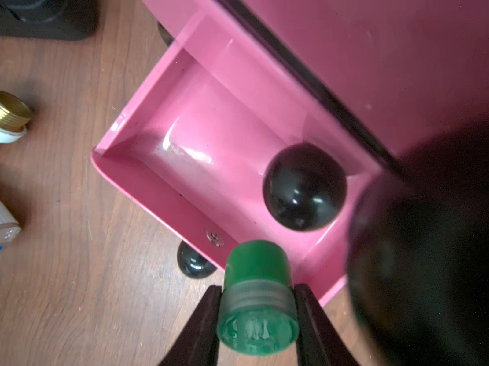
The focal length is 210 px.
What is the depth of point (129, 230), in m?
0.17
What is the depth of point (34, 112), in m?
0.15
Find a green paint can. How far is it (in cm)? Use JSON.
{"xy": [251, 322], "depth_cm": 7.3}
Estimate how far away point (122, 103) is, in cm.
15.3
